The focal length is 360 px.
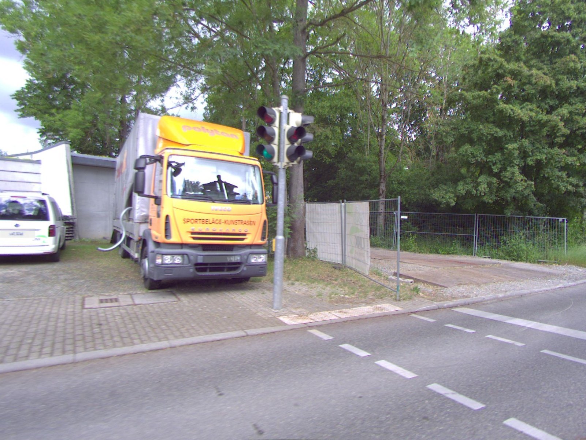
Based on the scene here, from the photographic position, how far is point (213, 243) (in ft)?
21.8

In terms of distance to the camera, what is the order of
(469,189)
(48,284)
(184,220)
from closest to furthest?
(184,220)
(48,284)
(469,189)

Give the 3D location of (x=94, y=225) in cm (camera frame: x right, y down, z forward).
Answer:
(-932, 26, 1684)

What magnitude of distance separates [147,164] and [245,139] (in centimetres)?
239

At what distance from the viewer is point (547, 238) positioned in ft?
58.8

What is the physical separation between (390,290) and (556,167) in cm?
1279

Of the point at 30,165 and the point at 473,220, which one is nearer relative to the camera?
the point at 30,165

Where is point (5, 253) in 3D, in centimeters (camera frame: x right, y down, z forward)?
(-826, 94, 1027)

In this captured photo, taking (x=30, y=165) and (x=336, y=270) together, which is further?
(x=30, y=165)

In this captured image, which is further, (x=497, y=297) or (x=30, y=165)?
(x=30, y=165)

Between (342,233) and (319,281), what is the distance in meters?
2.64

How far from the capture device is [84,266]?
30.1 feet

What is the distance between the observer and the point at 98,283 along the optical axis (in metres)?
7.27

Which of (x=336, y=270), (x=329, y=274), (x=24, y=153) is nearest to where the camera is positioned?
(x=329, y=274)

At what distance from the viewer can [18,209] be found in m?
9.10

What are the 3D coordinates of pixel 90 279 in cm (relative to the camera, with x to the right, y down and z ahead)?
(-432, 122, 764)

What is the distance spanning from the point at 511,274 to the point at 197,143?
9923 millimetres

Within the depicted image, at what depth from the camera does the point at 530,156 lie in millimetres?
13895

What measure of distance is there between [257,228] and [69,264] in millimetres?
5490

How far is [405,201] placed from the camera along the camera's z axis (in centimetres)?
1951

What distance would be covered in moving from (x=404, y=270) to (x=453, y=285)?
5.38 feet

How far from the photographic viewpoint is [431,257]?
43.9 ft

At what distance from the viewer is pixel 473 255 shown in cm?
1503
